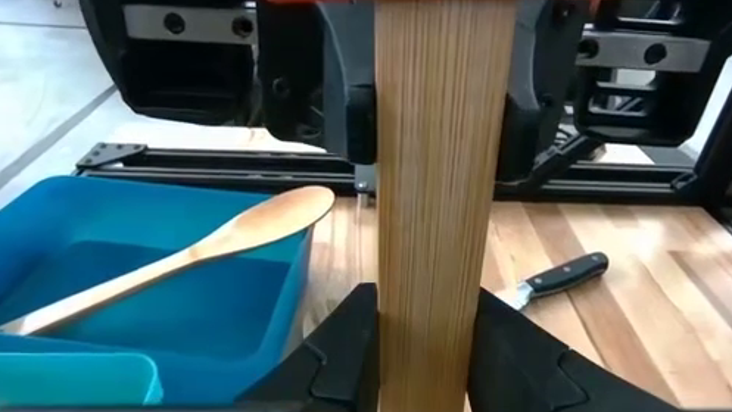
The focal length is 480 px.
distance camera the blue tray at (139, 333)
Answer:
15.1 inches.
I'm trying to figure out if the spot at pixel (610, 125) or the wooden spoon at (184, 259) is closer to the camera. Which?
Answer:
The spot at pixel (610, 125).
Is the camera more than 9 inches away from the spot at pixel (692, 383)? Return a boolean.
Answer:
True
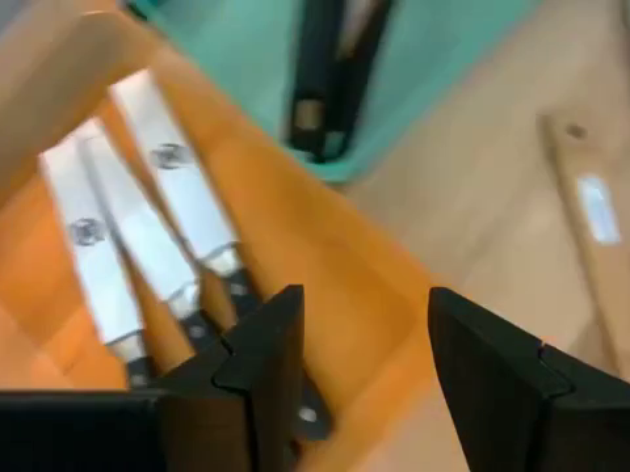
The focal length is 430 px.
distance camera the pale wooden utensil handle at (601, 249)
Answer:
8.8 inches.
I'm trying to figure out if the spot at pixel (263, 376) or the spot at pixel (427, 244) is closer to the camera. Which?
Answer:
The spot at pixel (263, 376).
Is the camera more than 4.8 inches away from the orange rectangular tray at (339, 281)? Return a boolean.
Answer:
True
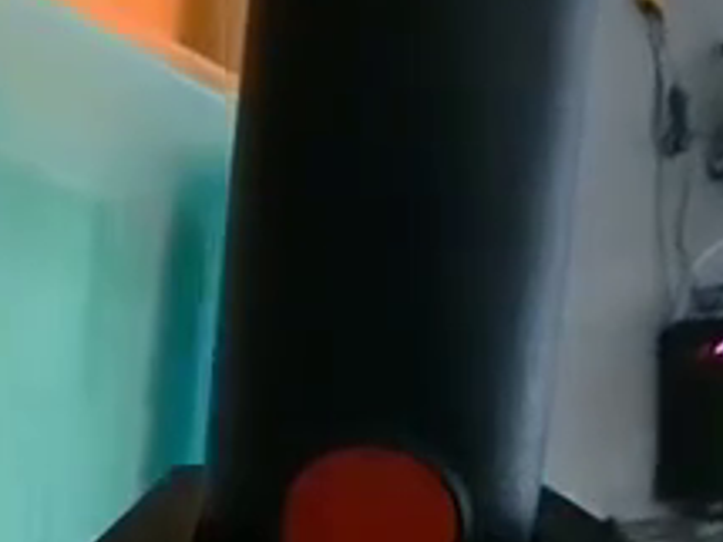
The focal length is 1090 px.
distance camera the handle at (391, 116)
Answer:
2.9 inches.
I'm trying to figure out if the spot at pixel (92, 126) or the spot at pixel (559, 472) is closer to the camera. Which?
Answer:
The spot at pixel (92, 126).
Is the camera more than 5.9 inches away from the spot at pixel (543, 294)? Return a boolean.
Answer:
False
